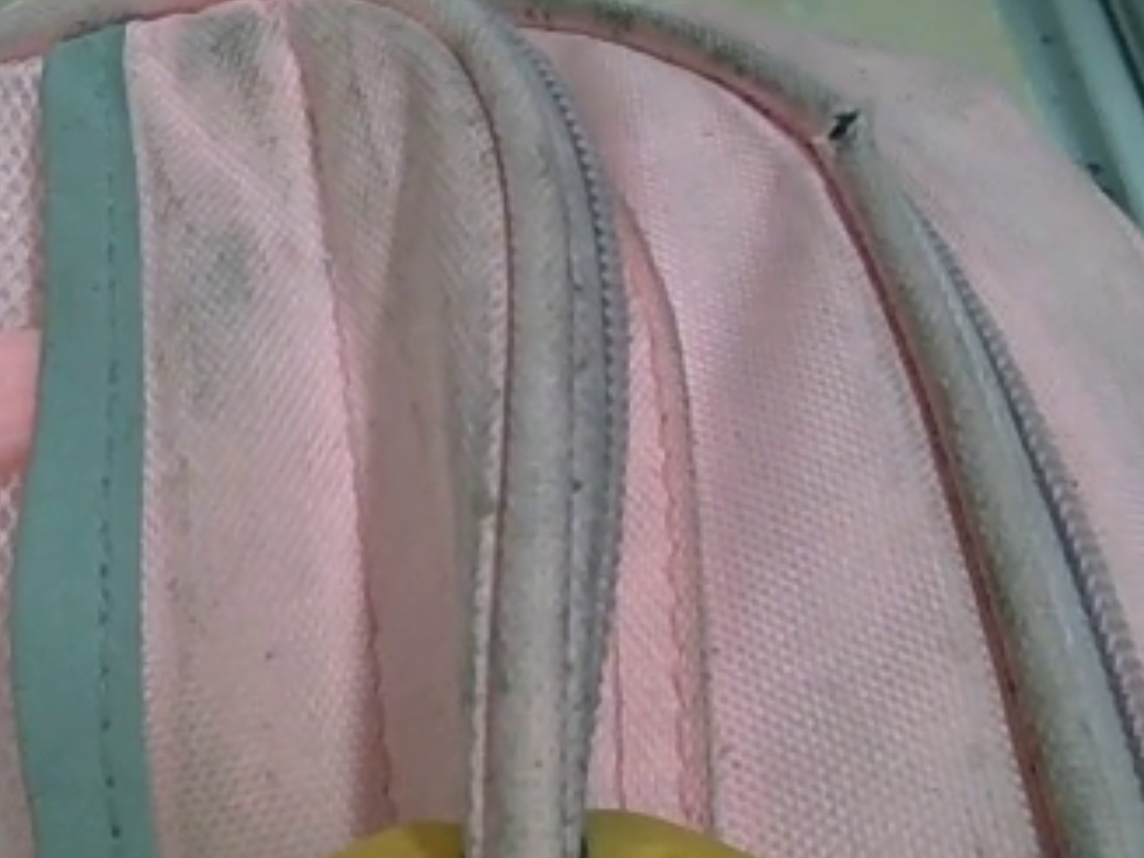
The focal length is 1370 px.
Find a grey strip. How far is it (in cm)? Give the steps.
Pixel: (78, 583)
Edges: (21, 504), (140, 500)
Size in the image = sqrt((140 - 21)^2 + (504 - 500)^2) = 119 px
True size: about 1.1 cm
Depth = focal length * true size / size in the image = 1370 * 1.1 / 119 = 12.7 cm
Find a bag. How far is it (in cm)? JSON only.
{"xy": [92, 457], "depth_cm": 12.4}
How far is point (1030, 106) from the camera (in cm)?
28.0
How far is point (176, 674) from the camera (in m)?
0.12
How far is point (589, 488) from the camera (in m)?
0.09
